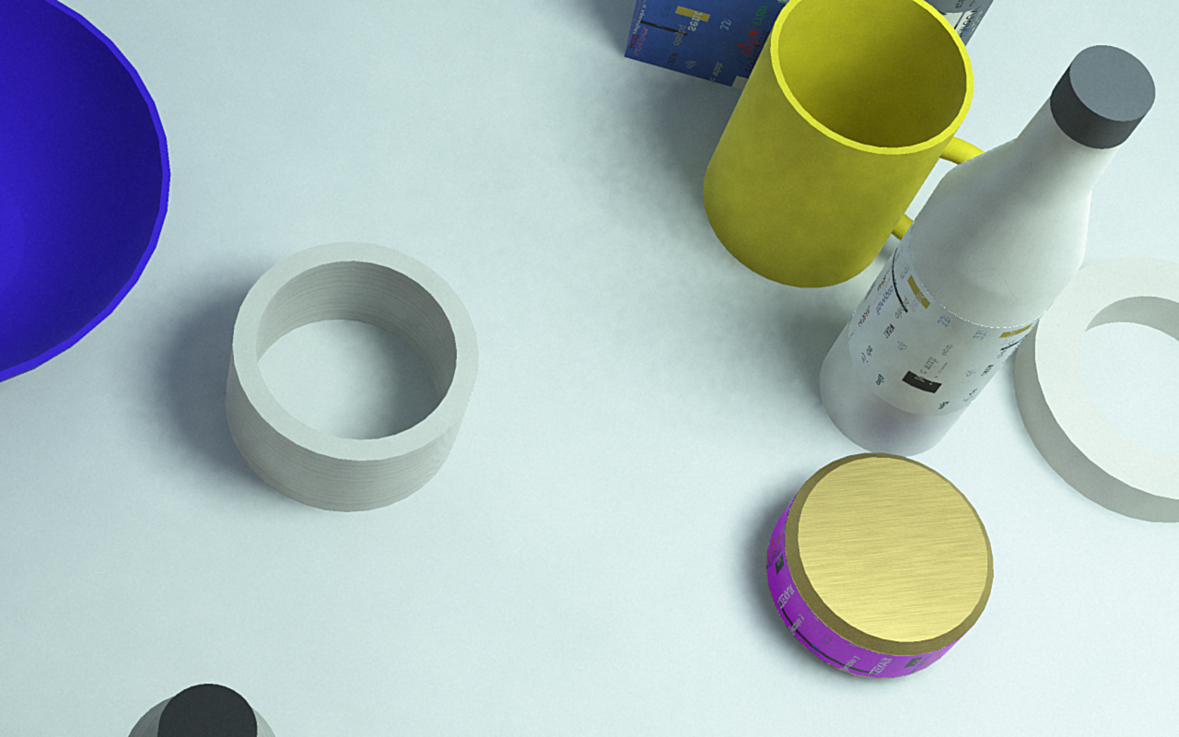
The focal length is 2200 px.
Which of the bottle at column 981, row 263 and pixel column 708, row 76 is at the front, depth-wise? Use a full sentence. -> Depth-wise, of the bottle at column 981, row 263 and pixel column 708, row 76, the nearer is the bottle at column 981, row 263.
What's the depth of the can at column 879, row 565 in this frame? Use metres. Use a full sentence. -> The range from the camera to the can at column 879, row 565 is 0.846 m.
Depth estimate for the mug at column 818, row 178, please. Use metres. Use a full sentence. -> Seen from the camera, the mug at column 818, row 178 lies at a depth of 0.868 m.
